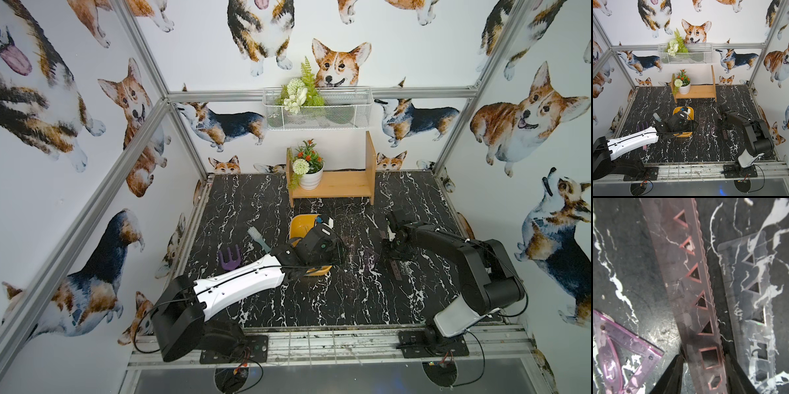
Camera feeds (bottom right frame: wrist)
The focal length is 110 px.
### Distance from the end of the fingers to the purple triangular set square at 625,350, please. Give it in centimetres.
around 7.2 centimetres

